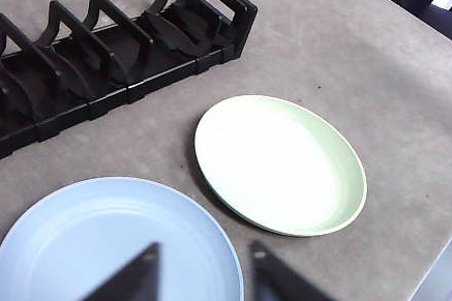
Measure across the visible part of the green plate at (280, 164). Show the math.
Real span ≈ 20.1 cm
Opposite edges: (202, 115), (356, 218)
Span in the image = √((356 - 202)² + (218 - 115)²) = 185 px
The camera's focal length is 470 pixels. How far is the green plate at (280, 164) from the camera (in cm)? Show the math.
Distance = focal length × real span / span in the image = 470 × 20.1 / 185 = 51.1 cm
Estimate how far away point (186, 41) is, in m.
0.616
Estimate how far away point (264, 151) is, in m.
0.550
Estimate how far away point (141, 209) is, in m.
0.444
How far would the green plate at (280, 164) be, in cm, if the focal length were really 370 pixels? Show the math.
Distance = focal length × real span / span in the image = 370 × 20.1 / 185 = 40.2 cm
